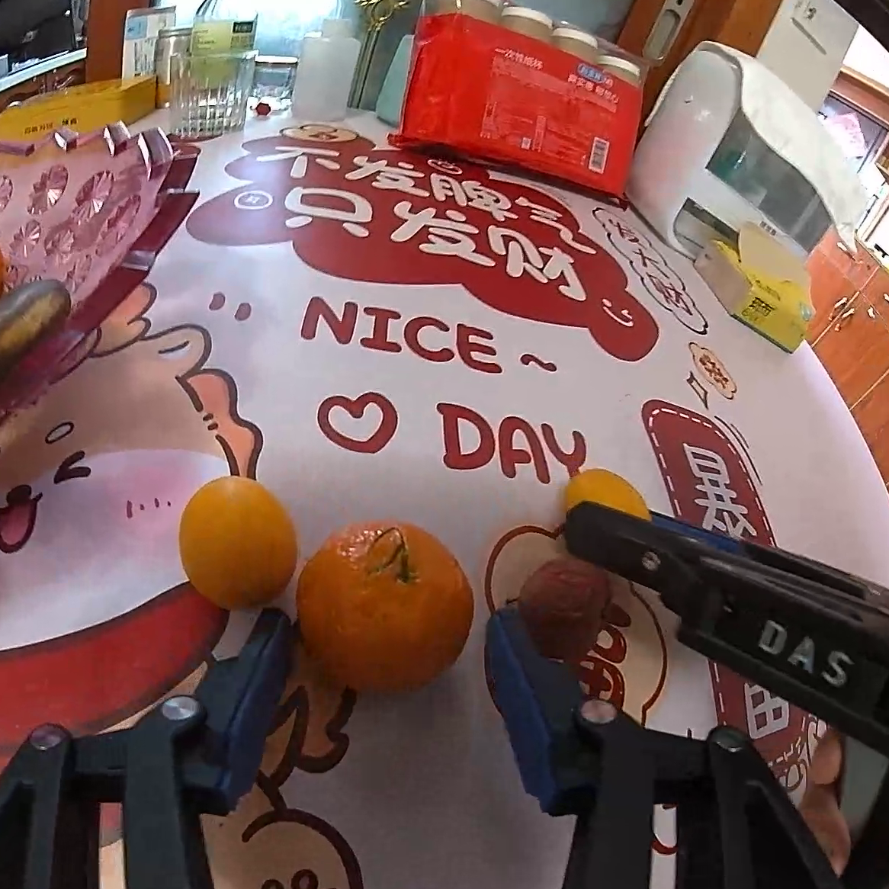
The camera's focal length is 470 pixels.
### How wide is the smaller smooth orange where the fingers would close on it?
3.1 cm

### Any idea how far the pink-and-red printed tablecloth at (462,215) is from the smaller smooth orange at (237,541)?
30.1 cm

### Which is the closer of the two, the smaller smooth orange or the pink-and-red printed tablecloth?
The smaller smooth orange

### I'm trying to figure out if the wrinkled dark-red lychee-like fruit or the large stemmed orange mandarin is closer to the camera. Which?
The large stemmed orange mandarin

